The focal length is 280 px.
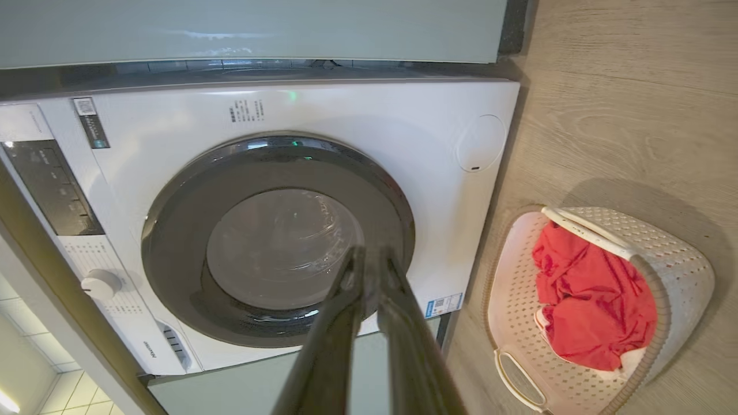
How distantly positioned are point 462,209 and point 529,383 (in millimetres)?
334

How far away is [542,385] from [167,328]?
2.263ft

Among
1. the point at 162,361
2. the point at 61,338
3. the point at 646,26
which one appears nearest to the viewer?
the point at 646,26

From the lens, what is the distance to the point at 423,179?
55.8 cm

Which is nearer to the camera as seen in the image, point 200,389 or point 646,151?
point 646,151

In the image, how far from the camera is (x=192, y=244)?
474 millimetres

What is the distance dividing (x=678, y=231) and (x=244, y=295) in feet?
2.323

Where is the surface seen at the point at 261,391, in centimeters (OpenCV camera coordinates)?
(-27.9, 49.4, 74.7)

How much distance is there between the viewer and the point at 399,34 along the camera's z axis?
17.35 inches

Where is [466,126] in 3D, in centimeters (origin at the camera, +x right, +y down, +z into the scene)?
(18.7, -14.8, 53.2)

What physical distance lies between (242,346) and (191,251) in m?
0.295

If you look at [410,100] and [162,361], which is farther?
[162,361]

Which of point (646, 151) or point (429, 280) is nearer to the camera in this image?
point (646, 151)

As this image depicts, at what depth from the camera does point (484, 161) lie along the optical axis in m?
0.581

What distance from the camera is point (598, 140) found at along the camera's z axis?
1.419 ft

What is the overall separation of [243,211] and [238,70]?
22.6 cm

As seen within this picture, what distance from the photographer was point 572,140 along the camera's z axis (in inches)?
18.66

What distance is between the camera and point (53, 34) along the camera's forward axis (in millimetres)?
331

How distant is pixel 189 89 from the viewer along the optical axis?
0.396 m

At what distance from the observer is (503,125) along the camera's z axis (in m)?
0.555

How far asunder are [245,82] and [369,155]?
0.221 metres

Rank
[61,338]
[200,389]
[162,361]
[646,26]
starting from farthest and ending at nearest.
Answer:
[200,389] → [162,361] → [61,338] → [646,26]

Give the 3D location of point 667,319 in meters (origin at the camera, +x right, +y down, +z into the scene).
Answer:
(0.274, 0.104, 0.245)
